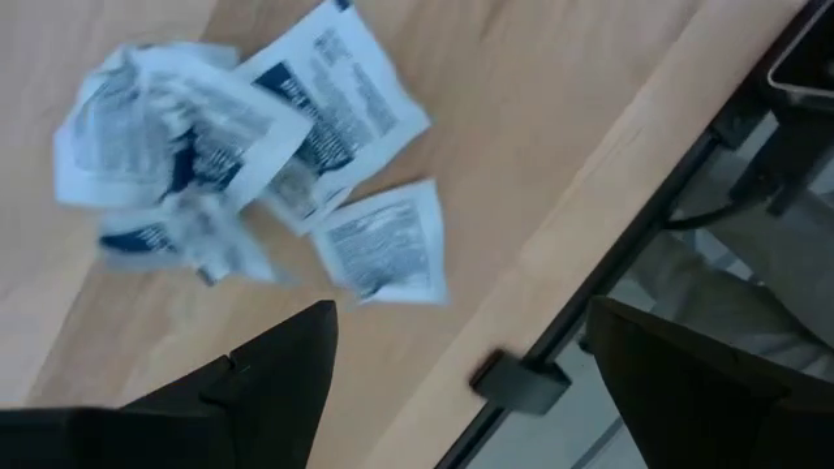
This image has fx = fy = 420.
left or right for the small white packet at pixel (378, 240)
Confirmed: left.

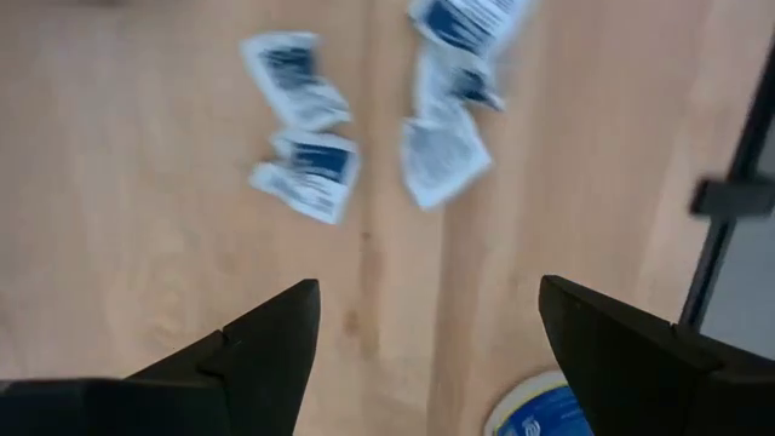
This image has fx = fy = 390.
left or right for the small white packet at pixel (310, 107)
Confirmed: left.

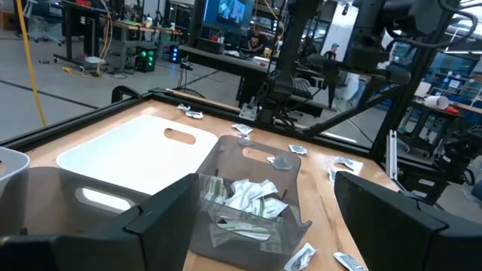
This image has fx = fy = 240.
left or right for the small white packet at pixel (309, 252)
Confirmed: right.

